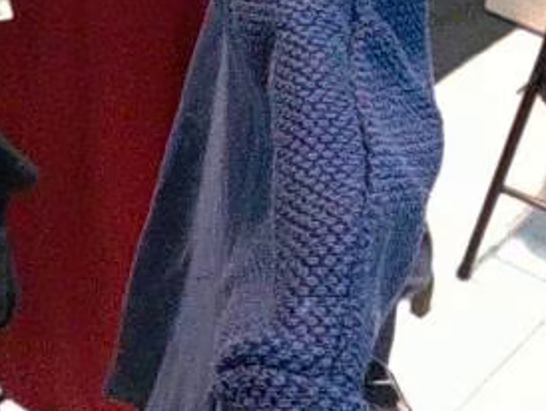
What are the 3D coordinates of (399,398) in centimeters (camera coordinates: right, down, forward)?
(1.3, 2.0, 8.4)

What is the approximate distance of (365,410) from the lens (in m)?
0.078

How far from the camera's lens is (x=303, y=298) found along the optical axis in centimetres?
8.1

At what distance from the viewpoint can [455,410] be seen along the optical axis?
111.7 cm

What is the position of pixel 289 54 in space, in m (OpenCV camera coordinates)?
(0.002, -0.018, 0.099)

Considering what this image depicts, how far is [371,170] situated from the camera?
0.295 ft

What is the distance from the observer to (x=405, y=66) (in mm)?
107

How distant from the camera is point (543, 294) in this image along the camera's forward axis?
1.290m

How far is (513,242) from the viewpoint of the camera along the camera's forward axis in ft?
4.510

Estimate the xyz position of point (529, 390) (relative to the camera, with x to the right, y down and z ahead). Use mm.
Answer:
(362, 263, 1148)

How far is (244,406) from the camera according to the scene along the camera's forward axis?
7.7 cm

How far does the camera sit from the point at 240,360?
79mm
